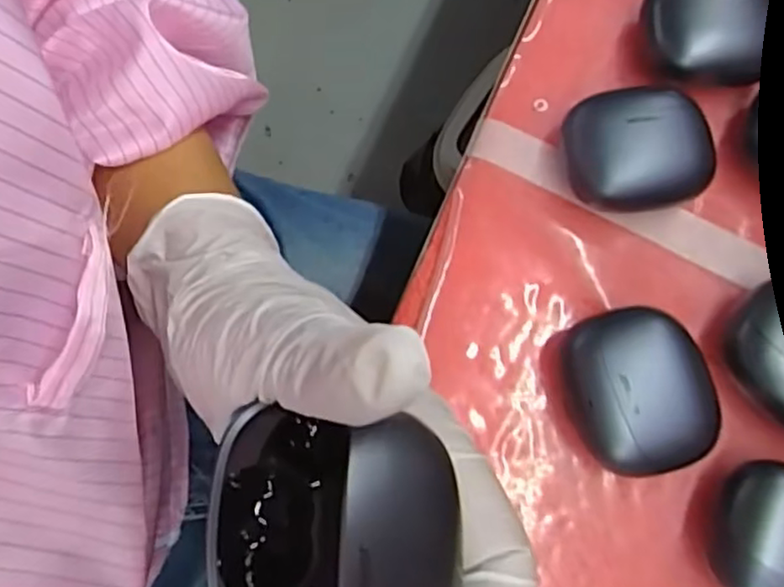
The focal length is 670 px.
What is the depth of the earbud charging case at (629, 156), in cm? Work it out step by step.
Opposite edges: (563, 148), (714, 148)
Physical span: about 6.1 cm
Span in pixels = 714 - 563 = 151 px
Depth = focal length * physical span / span in pixels = 670 * 6.1 / 151 = 27.1 cm
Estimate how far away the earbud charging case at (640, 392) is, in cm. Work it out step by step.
Opposite edges: (640, 307), (640, 476)
Physical span: about 6.2 cm
Span in pixels = 476 - 307 = 169 px
Depth = focal length * physical span / span in pixels = 670 * 6.2 / 169 = 24.6 cm
